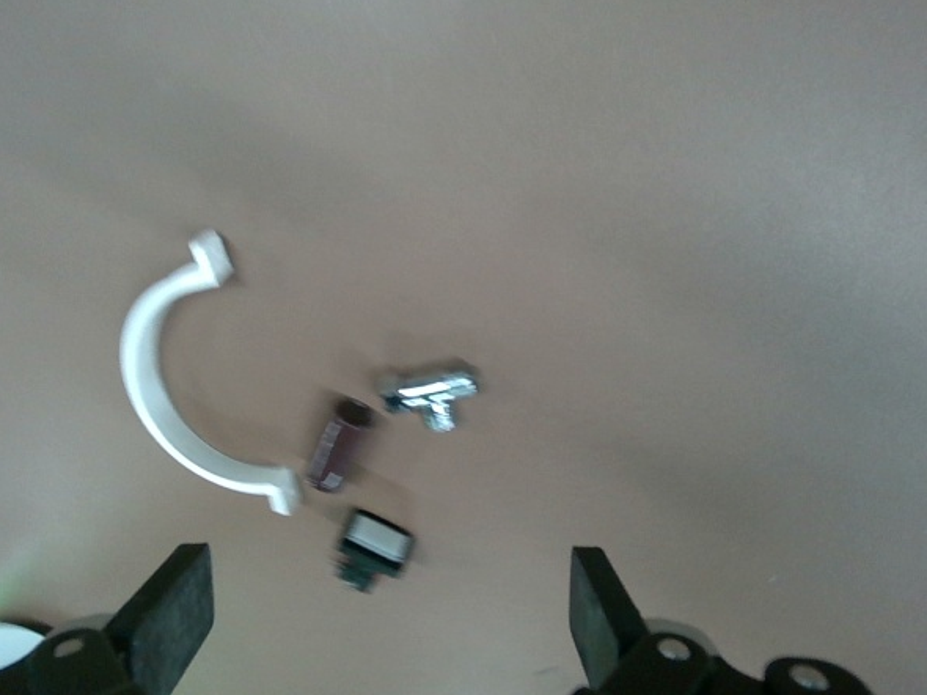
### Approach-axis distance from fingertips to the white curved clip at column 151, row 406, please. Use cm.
Around 26.2 cm to go.

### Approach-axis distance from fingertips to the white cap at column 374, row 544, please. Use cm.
Around 25.7 cm to go.

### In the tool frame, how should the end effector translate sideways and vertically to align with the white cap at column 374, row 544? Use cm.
Move 2.9 cm to the left and 9.8 cm down.

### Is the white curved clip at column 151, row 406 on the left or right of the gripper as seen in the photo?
Easy: left.

